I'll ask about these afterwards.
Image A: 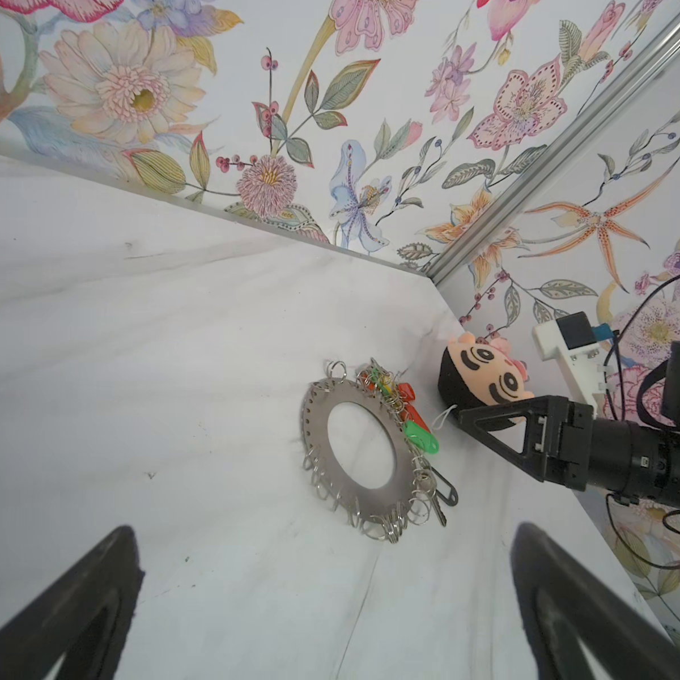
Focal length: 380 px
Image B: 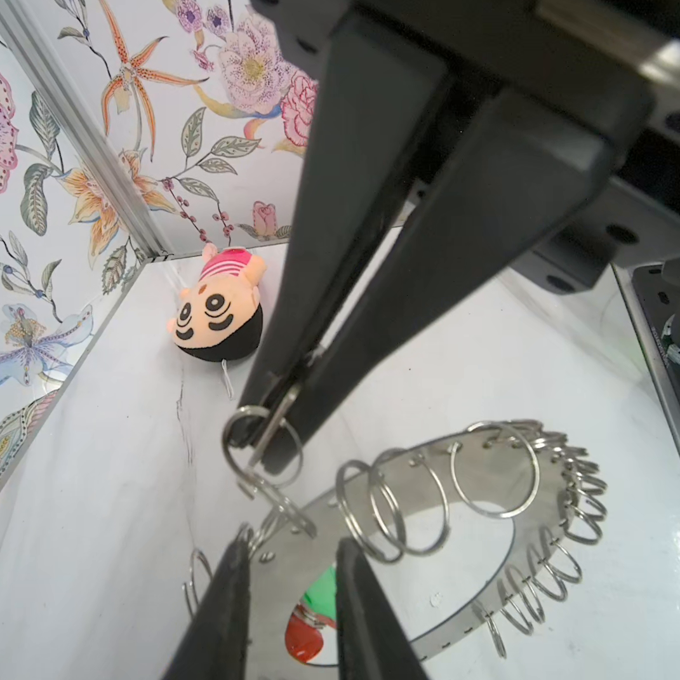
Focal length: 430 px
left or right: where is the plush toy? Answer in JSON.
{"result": "left"}
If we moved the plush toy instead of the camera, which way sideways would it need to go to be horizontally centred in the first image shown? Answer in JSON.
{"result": "left"}
